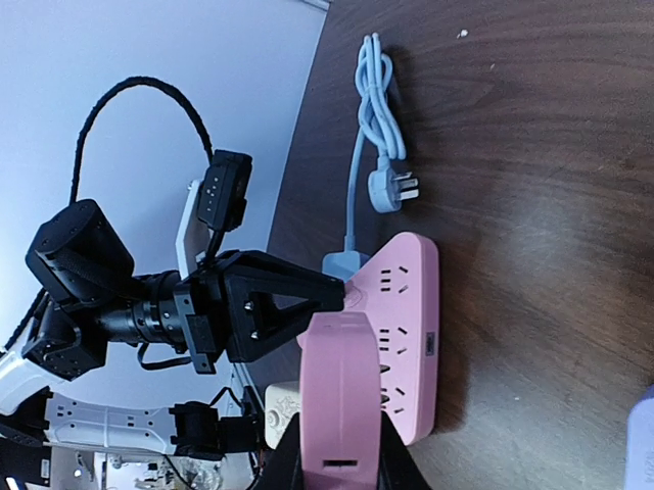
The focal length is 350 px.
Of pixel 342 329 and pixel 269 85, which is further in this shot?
pixel 269 85

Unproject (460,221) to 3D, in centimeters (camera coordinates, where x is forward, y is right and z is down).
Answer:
(23.5, 9.1, -1.6)

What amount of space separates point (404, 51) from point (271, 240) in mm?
374

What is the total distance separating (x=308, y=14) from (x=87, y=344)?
621mm

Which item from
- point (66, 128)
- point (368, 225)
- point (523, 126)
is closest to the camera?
point (523, 126)

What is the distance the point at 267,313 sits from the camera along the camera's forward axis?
242mm

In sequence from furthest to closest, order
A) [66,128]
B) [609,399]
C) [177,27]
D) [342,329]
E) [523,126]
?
[177,27]
[66,128]
[523,126]
[609,399]
[342,329]

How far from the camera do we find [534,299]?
175 millimetres

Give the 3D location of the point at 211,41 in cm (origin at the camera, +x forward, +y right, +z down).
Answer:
(50.2, -20.8, -34.6)

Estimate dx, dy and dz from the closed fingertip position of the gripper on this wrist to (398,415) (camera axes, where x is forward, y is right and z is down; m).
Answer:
(0.120, 0.043, 0.063)

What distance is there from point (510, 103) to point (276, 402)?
279 mm

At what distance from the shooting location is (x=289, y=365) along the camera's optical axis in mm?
452

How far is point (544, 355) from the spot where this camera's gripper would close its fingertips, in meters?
0.137

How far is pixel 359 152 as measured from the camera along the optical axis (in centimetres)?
31.3

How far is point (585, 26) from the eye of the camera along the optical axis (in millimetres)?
148

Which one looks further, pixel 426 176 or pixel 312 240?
pixel 312 240

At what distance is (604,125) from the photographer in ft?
0.469

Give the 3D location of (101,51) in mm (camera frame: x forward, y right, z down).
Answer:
(429, -385, -320)

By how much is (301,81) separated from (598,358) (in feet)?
1.936

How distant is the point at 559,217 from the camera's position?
16.7 cm

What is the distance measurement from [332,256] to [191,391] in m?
0.504

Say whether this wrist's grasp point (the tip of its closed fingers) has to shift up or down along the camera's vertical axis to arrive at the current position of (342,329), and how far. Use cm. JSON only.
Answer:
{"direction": "up", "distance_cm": 3.4}

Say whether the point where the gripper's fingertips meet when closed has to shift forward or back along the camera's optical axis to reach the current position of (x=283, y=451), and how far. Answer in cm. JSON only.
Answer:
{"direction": "back", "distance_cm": 2.3}

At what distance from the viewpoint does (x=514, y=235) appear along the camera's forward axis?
19.4 cm

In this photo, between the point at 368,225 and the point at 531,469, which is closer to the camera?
the point at 531,469

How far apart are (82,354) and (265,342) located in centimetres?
15.9

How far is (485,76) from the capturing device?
22.3cm
